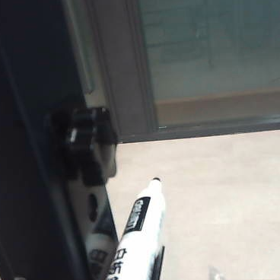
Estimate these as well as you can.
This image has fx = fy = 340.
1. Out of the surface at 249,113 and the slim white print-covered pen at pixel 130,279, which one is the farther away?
The more distant is the surface at 249,113.
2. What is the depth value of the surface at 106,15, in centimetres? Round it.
Maybe 195 centimetres.
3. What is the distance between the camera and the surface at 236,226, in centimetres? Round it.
The depth is 139 centimetres.
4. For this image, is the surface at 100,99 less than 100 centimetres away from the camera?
no
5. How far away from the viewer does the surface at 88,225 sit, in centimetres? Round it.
Roughly 11 centimetres.
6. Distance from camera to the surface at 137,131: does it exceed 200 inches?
no
